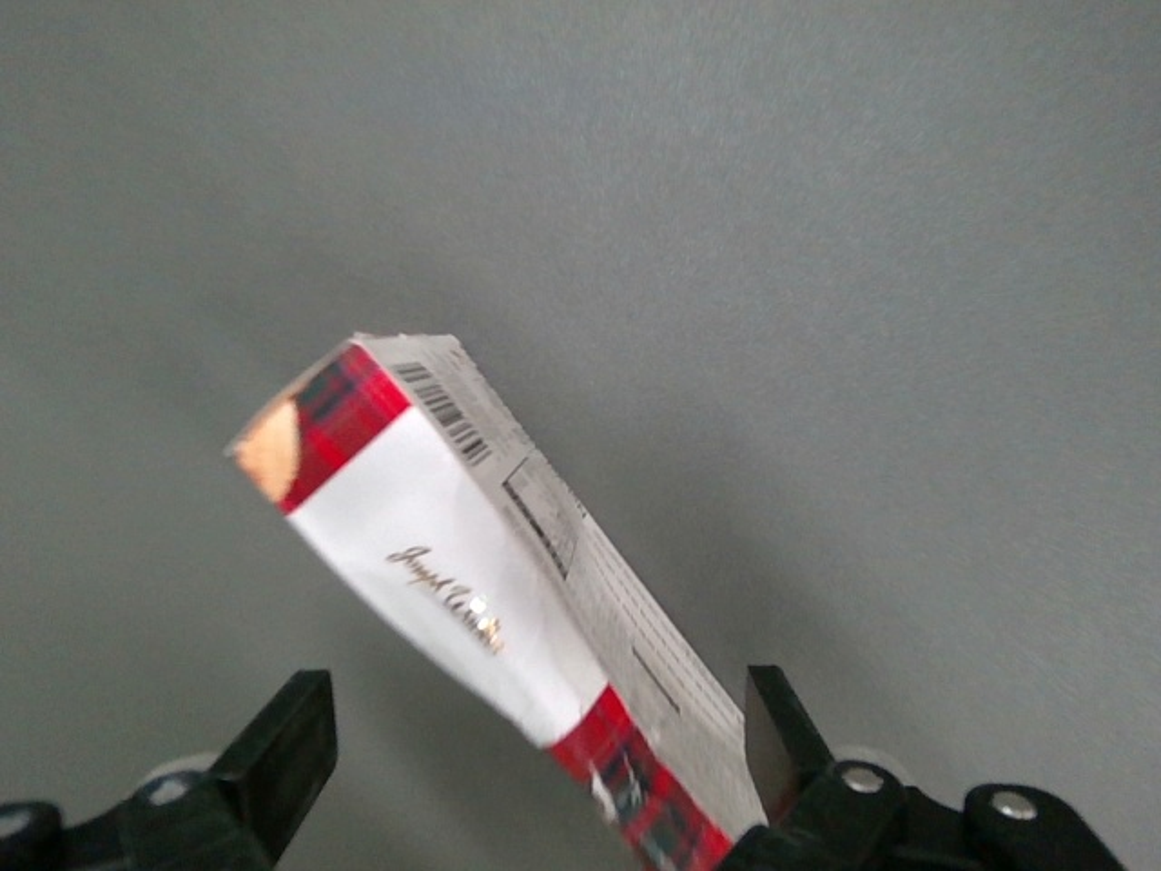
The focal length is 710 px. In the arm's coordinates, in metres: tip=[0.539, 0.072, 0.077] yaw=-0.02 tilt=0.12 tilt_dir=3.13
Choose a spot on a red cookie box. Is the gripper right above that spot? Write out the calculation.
Red cookie box: pixel (492, 601)
Spot straight below the gripper: (533, 670)
Error right in the image ≈ -0.005 m
Error up in the image ≈ 0.022 m
Image right, in the arm's axes = (cos(yaw), sin(yaw)) = (cos(-0.02), sin(-0.02)) = (1.000, -0.020)
Image up, in the arm's axes = (-sin(yaw), cos(yaw)) = (0.020, 1.000)
Move = error right · image right + error up · image up = -0.005 · (1.000, -0.020) + 0.022 · (0.020, 1.000) = (-0.005, 0.022) m
New position = tip + move = (0.539, 0.072) + (-0.005, 0.022) = (0.534, 0.094) m
Length of the move = √((-0.005)² + 0.022²) = 0.023 m
Lined up (within 0.02 m)? 0.023 ≥ 0.02, so no
